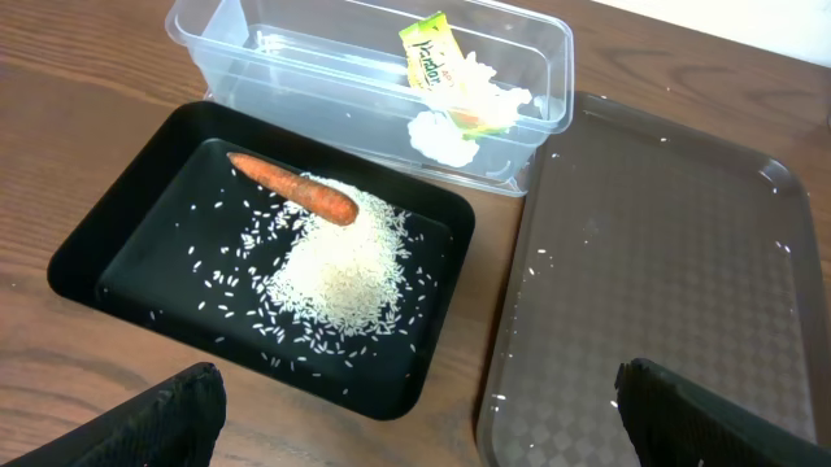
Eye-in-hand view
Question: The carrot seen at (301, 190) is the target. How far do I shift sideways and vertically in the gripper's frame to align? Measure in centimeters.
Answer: 9.8 cm to the left, 5.0 cm down

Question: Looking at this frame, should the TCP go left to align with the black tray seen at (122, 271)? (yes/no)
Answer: Yes

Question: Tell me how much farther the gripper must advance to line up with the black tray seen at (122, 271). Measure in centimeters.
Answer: 21.0 cm

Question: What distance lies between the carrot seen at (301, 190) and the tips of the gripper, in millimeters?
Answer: 286 mm

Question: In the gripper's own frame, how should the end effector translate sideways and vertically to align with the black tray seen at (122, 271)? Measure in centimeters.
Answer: 23.2 cm to the left, 9.9 cm down

